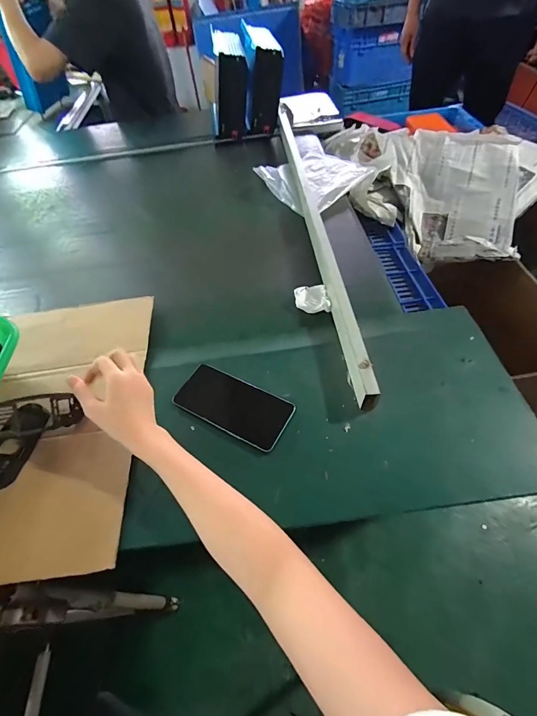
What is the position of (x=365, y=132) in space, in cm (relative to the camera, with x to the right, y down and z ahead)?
(25.4, -59.0, 89.2)

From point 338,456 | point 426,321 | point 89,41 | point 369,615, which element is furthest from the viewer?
point 89,41

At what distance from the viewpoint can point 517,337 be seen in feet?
2.696

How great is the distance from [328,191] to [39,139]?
4.076 feet

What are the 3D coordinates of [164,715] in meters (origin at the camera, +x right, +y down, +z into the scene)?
(-0.250, 0.859, 0.819)

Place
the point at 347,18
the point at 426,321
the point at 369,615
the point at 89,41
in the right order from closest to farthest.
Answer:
the point at 426,321 → the point at 369,615 → the point at 89,41 → the point at 347,18

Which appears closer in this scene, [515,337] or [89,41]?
[515,337]

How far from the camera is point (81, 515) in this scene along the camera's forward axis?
415mm

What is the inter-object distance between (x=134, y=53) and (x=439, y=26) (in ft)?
3.707

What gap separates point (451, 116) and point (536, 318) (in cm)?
109.6

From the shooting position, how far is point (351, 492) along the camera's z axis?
1.306ft

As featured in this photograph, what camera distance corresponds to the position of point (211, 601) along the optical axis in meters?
0.936

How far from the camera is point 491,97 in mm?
1321

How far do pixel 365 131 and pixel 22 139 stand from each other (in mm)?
1278

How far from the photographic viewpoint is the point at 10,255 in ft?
2.608

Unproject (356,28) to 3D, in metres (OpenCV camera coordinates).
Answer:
(0.541, -2.032, 2.103)

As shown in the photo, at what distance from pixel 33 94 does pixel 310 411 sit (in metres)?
1.530

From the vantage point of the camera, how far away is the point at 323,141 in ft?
3.404

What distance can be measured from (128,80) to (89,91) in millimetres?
693

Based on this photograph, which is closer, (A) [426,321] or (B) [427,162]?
(A) [426,321]

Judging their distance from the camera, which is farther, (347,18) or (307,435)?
(347,18)

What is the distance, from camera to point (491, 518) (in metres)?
1.030

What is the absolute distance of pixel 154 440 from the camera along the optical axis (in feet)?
1.377
